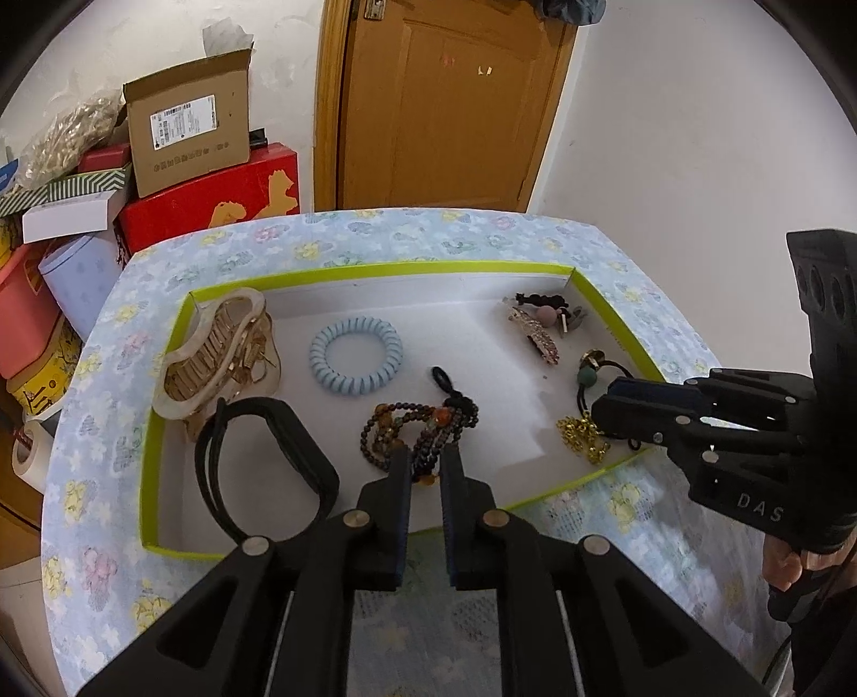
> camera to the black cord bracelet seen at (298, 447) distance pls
125 mm
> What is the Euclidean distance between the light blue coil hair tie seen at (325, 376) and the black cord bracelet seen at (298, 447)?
51 mm
